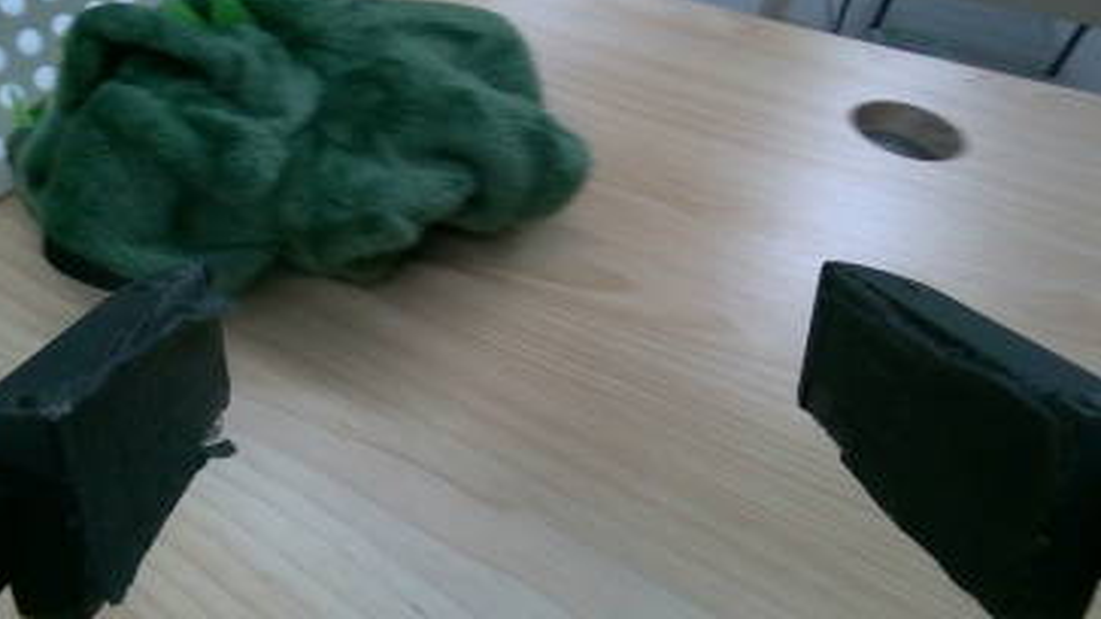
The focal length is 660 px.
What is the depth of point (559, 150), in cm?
21.2
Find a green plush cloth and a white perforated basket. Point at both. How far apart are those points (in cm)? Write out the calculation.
Green plush cloth: pixel (304, 144), depth ≈ 20.0 cm
White perforated basket: pixel (1, 28), depth ≈ 24.3 cm
Gap across the image ≈ 13.3 cm
Depth gap = 24.3 - 20.0 = 4.3 cm
Total distance = √(gap across the image² + depth gap²) = √(13.3² + 4.3²) = 14.0 cm
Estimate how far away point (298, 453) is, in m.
0.19
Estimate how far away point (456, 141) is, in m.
0.20
